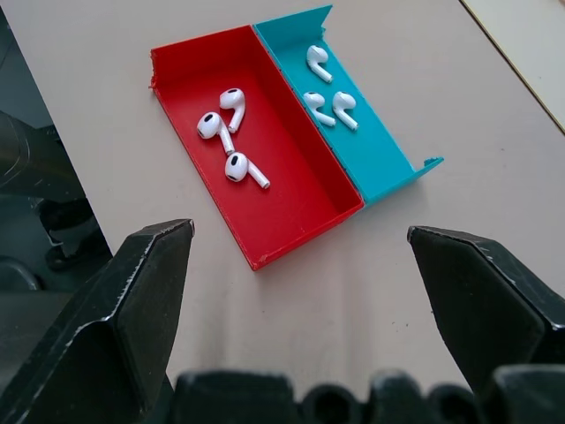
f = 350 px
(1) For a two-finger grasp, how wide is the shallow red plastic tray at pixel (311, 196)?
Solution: 7.8 cm.
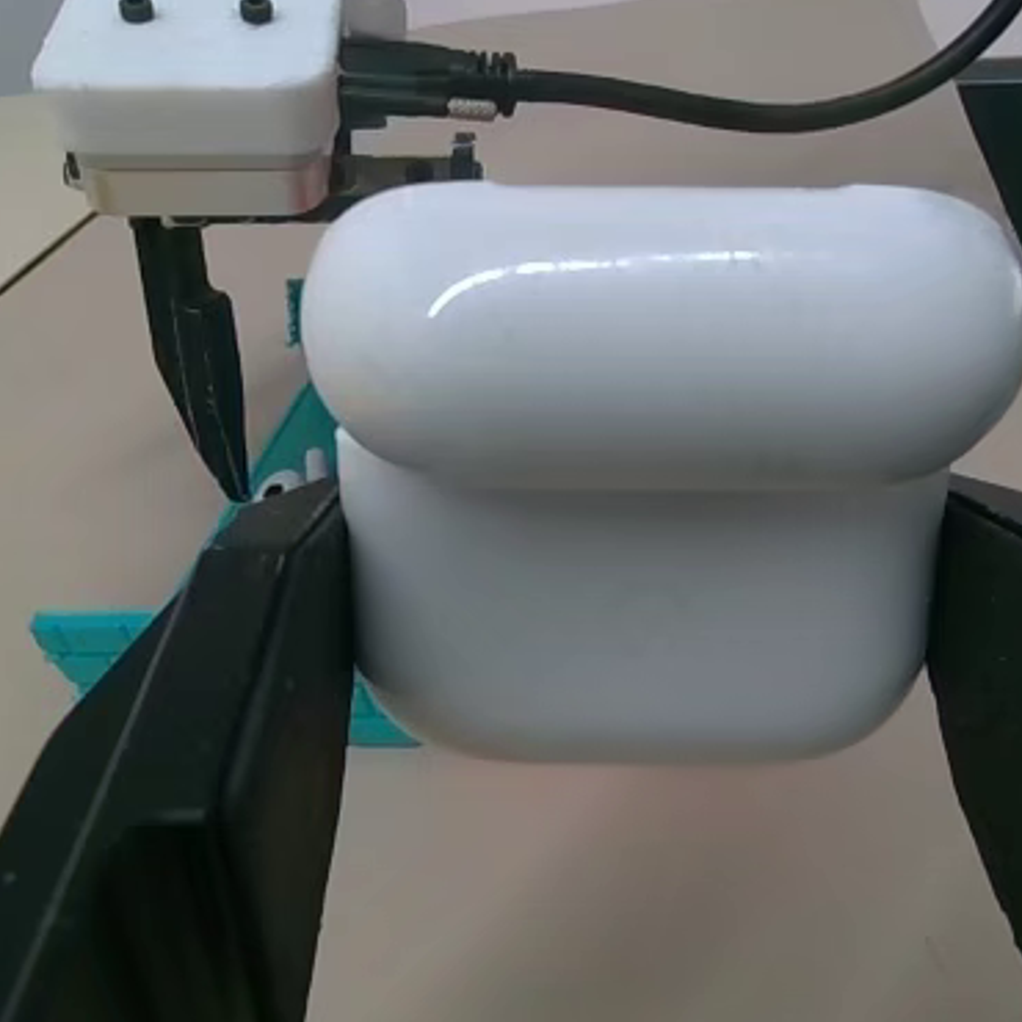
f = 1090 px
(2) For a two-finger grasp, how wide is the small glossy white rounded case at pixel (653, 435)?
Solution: 4.8 cm.
